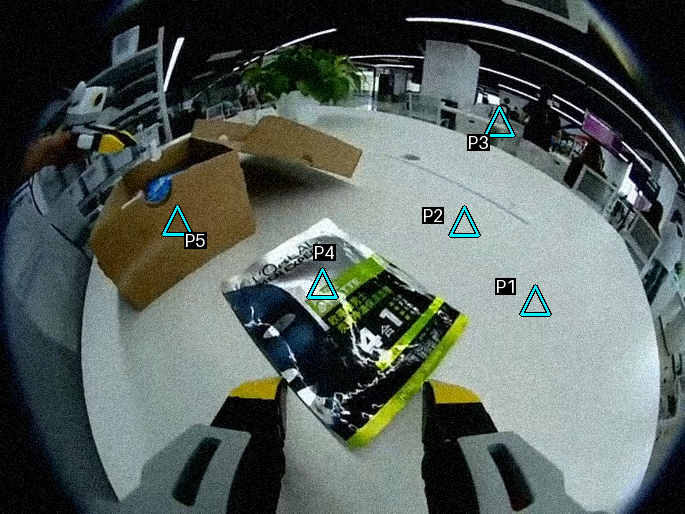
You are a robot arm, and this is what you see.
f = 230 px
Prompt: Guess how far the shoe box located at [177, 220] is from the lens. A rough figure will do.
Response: I'd say 14 centimetres.

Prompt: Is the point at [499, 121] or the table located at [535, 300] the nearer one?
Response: The table located at [535, 300] is in front.

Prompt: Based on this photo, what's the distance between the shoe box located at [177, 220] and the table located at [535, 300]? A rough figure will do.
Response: Straight line: 33 centimetres.

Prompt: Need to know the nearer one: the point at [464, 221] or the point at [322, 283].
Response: The point at [322, 283] is in front.

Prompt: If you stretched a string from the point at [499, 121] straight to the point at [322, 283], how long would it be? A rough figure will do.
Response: Around 553 centimetres.

